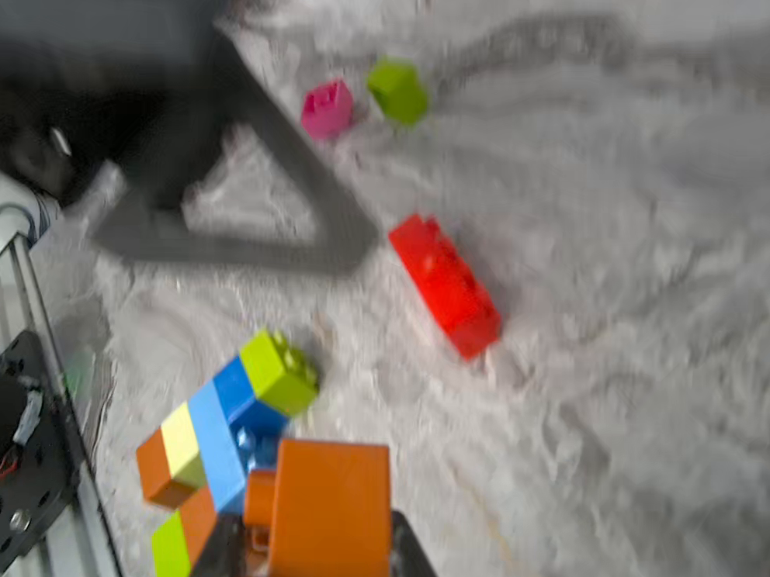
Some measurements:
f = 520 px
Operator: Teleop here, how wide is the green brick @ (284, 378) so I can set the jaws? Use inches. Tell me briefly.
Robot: The physical width of the green brick @ (284, 378) comes out to 1.2in.
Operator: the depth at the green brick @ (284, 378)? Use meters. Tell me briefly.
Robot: The green brick @ (284, 378) is at a depth of 0.257m.
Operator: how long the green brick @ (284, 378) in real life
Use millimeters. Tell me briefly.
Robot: The longest side of the green brick @ (284, 378) is approximately 44mm.
